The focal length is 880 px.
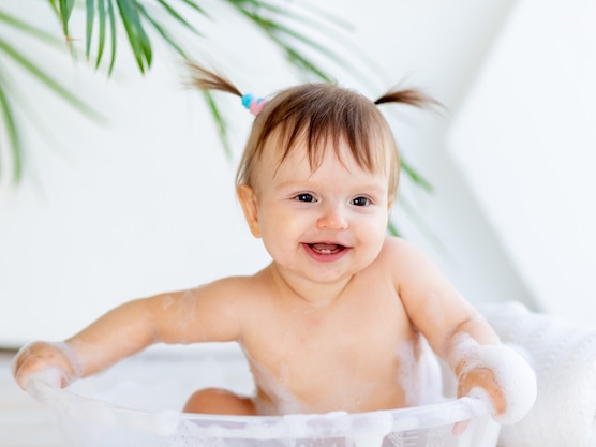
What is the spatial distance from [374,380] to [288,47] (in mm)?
511

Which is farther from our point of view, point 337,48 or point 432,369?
point 337,48

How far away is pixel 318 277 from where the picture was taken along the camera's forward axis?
975mm

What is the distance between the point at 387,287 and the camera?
1.06 m

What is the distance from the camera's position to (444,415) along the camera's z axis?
2.57 feet

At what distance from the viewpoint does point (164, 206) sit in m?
1.88

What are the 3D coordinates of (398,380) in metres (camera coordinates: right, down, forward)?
(0.12, 0.19, 1.05)

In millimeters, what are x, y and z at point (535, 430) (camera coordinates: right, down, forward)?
(279, 243, 1037)

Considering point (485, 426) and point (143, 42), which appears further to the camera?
point (143, 42)

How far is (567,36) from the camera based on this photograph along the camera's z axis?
1722 mm

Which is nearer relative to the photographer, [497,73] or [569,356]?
[569,356]

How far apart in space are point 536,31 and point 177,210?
825 millimetres

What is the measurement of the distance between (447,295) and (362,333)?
0.36 ft

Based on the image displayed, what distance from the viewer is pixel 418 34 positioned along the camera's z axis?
6.41 feet

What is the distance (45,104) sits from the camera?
1825mm

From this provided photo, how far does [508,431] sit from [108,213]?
42.1 inches

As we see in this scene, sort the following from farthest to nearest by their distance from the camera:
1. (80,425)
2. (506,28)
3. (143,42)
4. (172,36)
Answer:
(506,28) → (172,36) → (143,42) → (80,425)

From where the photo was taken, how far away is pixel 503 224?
6.42 feet

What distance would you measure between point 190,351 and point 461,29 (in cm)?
92

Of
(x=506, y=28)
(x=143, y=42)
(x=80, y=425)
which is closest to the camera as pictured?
(x=80, y=425)

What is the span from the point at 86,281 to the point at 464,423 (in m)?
1.24

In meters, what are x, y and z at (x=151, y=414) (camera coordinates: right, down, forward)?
(-0.13, 0.17, 0.78)

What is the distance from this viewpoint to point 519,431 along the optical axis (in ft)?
3.47
